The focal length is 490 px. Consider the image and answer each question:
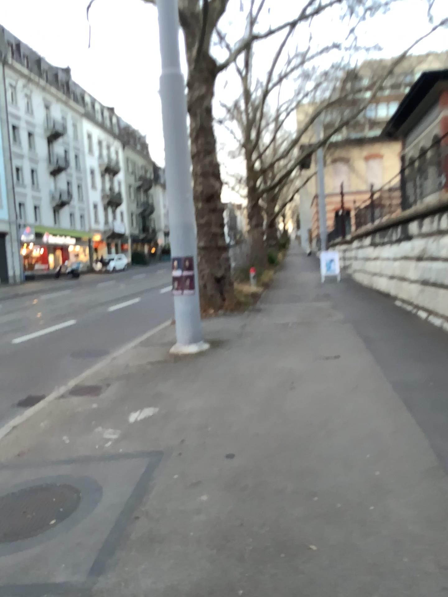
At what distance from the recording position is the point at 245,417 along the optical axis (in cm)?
451

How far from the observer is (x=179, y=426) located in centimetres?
443

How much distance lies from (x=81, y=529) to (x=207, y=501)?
769 mm

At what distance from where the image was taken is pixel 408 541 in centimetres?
252

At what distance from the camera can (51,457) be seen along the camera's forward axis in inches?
158

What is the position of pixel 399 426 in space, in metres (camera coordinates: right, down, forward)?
(1.42, 1.09, 3.96)

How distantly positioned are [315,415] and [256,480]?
1.26 metres

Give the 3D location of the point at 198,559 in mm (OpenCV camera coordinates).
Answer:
(-126, 1370, 2512)

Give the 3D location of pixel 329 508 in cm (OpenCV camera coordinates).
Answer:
(62, 127, 288)

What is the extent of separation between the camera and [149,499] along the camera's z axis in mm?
3197

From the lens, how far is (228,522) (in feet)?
9.28

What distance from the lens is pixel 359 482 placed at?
10.3 feet

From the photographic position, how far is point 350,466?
3383mm

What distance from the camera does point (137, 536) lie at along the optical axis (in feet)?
9.13
